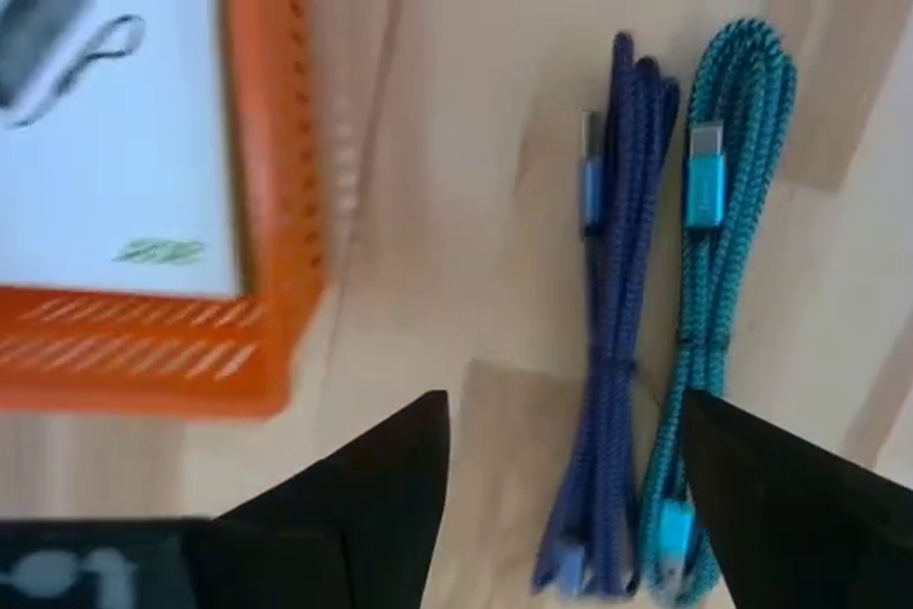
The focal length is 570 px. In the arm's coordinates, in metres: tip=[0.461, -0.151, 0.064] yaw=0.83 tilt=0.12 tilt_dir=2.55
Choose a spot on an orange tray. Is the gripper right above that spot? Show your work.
Orange tray: pixel (65, 350)
Spot straight below the gripper: (555, 326)
Error right in the image: about -0.132 m
Error up in the image: about 0.003 m
Image right, in the arm's axes = (cos(yaw), sin(yaw)) = (cos(0.83), sin(0.83)) = (0.675, 0.738)
Image up, in the arm's axes = (-sin(yaw), cos(yaw)) = (-0.738, 0.675)
Move = error right * image right + error up * image up = -0.132 * (0.675, 0.738) + 0.003 * (-0.738, 0.675) = (-0.091, -0.095) m
Goal = tip + move = (0.461, -0.151) + (-0.091, -0.095) = (0.370, -0.246) m
Distance to move = sqrt((-0.091)^2 + (-0.095)^2) = 0.132 m
Lined up (within 0.02 m)? 0.132 >= 0.02, so no
